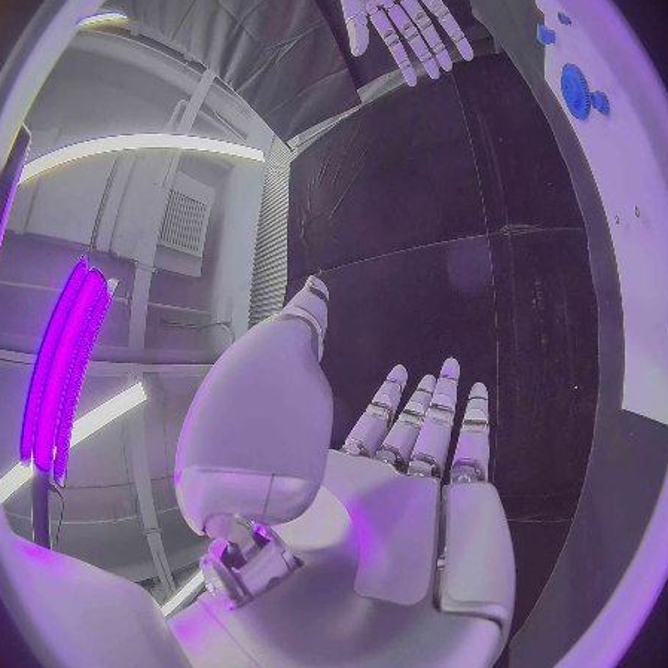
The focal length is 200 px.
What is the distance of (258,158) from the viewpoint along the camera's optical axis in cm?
162.4

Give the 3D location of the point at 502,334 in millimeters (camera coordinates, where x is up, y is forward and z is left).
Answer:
(3, 487, -512)

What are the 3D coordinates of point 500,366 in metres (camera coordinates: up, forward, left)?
(-0.077, 0.483, -0.505)

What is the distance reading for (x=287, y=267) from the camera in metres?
1.209

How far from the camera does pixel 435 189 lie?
63.9 cm

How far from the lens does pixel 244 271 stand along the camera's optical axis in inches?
65.09

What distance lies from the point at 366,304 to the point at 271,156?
5.182ft

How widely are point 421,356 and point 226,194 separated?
2.522 m

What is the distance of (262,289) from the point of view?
56.75 inches

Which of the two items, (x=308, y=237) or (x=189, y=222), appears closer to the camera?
(x=308, y=237)

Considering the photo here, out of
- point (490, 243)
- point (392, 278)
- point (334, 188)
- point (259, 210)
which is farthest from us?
point (259, 210)

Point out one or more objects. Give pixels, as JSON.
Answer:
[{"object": "blue disc", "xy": [575, 91]}]

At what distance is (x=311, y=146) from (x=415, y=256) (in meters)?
0.995

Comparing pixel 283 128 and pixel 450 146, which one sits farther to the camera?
pixel 283 128

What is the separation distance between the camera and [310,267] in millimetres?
1071

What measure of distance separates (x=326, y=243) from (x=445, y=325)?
2.168 ft

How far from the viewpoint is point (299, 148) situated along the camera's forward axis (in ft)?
4.036

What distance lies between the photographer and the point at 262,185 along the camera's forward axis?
5.199ft
